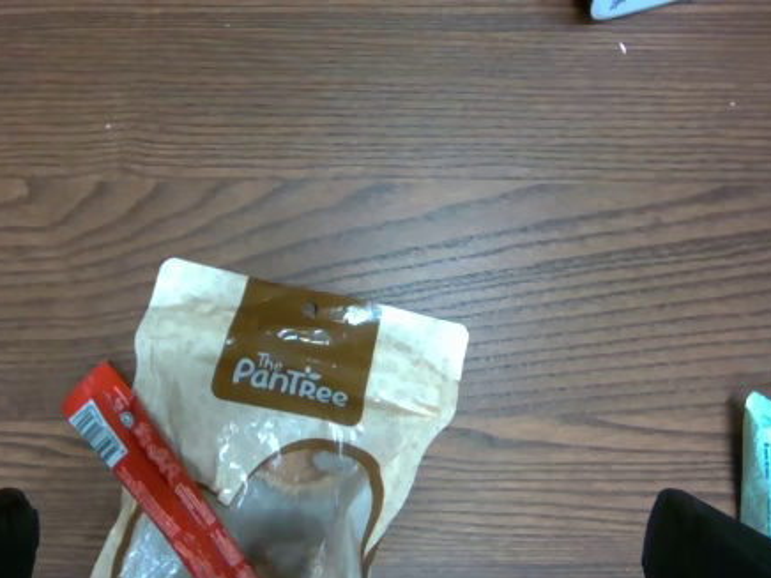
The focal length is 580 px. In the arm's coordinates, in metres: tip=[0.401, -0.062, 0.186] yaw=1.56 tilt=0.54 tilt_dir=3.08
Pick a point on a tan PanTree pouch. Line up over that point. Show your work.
Tan PanTree pouch: at (296, 382)
Going straight down, the gripper lands at: (318, 427)
Gap right in the image ≈ -0.010 m
Gap up in the image ≈ 0.020 m
Image right, in the arm's axes = (cos(yaw), sin(yaw)) = (cos(1.56), sin(1.56)) = (0.011, 1.000)
Image up, in the arm's axes = (-sin(yaw), cos(yaw)) = (-1.000, 0.011)
Move = gap right × image right + gap up × image up = -0.010 × (0.011, 1.000) + 0.020 × (-1.000, 0.011) = (-0.020, -0.010) m
Target = tip + move = (0.401, -0.062) + (-0.020, -0.010) = (0.381, -0.072) m
Length of the move = √((-0.020)² + (-0.010)²) = 0.022 m
Lined up to begin with (within 0.02 m)? 0.022 ≥ 0.02, so no
